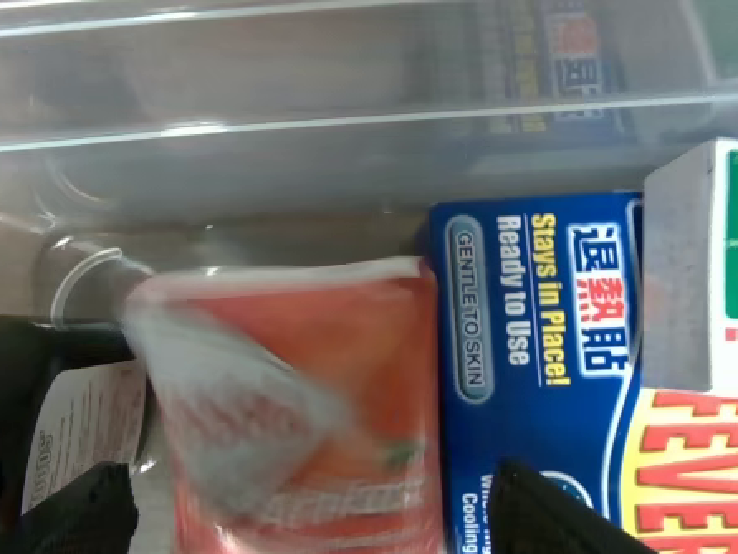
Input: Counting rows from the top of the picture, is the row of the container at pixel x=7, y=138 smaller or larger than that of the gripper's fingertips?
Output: smaller
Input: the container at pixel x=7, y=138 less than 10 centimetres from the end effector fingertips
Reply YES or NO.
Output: YES
